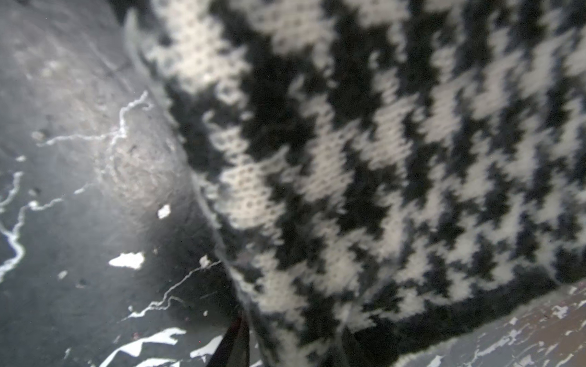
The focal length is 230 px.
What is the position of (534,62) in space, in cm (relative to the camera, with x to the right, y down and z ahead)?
(7.8, -3.6, 7.7)

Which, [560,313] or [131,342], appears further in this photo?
[560,313]

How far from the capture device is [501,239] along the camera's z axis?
102 millimetres

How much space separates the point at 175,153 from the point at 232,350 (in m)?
0.056

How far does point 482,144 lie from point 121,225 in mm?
118

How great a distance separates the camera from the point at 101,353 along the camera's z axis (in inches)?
2.89

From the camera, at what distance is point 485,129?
8.0cm

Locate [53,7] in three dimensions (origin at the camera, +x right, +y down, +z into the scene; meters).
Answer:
(-0.050, -0.034, 0.047)

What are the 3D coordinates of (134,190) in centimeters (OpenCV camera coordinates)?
(-4.3, 0.2, 6.2)

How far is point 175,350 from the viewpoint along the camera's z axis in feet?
0.267

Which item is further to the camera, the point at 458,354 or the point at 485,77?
the point at 458,354

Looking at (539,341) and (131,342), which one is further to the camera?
(539,341)

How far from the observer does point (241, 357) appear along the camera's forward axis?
0.068 m

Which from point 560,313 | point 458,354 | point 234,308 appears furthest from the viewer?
point 560,313

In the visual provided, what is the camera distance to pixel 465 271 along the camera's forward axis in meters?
0.104

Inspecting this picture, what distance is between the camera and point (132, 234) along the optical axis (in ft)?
0.213

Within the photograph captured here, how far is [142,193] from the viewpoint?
62 mm

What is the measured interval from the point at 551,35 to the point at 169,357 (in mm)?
162

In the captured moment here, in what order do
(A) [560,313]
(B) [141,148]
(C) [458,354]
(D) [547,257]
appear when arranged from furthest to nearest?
1. (A) [560,313]
2. (C) [458,354]
3. (D) [547,257]
4. (B) [141,148]

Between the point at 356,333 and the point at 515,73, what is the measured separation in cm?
10.3

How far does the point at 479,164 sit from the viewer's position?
8.5 centimetres
